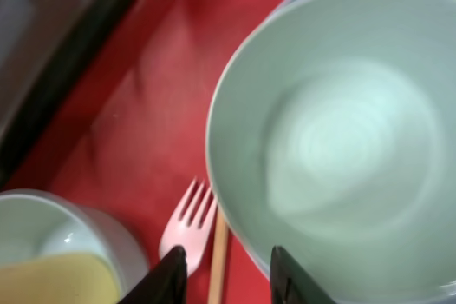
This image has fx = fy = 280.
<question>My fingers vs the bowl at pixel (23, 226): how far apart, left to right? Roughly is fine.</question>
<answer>Left: 5 in.</answer>
